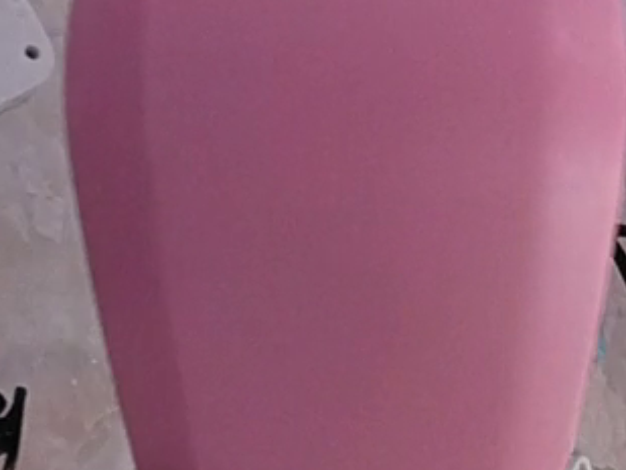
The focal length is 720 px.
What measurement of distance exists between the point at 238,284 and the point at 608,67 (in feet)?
0.079

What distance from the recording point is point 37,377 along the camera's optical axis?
23.3cm

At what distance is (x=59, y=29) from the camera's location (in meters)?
0.276

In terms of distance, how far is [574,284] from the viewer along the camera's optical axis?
0.040m

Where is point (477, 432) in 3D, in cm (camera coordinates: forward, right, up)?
(4.4, 1.0, -1.3)

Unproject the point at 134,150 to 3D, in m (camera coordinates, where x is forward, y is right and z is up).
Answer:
(0.038, -0.010, 0.005)

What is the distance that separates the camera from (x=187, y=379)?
0.043 meters

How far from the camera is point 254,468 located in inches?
1.79

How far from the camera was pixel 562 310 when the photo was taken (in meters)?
0.040

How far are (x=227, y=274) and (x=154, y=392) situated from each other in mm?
10

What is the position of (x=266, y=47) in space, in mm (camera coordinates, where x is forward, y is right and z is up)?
(36, -2, 10)

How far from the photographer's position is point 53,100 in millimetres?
267

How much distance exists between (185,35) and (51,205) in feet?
0.778

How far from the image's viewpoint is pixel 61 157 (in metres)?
0.264

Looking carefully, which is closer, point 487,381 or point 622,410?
point 487,381

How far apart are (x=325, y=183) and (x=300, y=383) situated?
0.013 metres

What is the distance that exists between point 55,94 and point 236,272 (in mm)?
256

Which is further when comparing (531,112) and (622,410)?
(622,410)

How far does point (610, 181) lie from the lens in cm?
3.8
